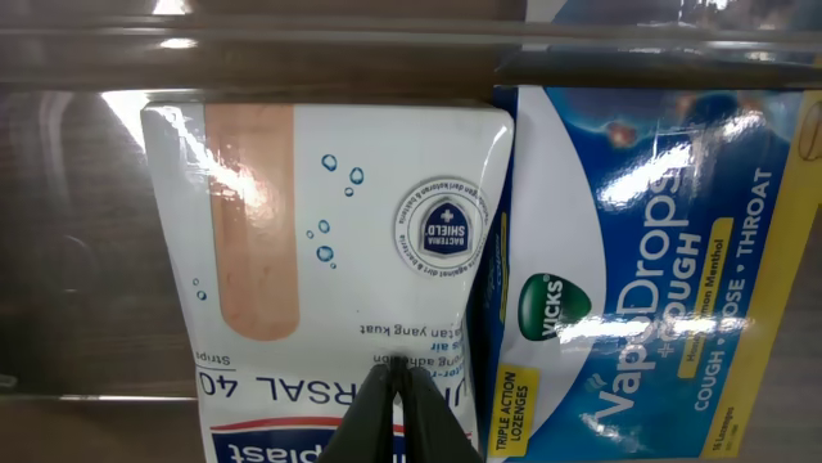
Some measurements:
is there a white plaster box here
(Y/N)
Y

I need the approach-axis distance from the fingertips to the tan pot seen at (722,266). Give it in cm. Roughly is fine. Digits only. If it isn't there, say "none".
none

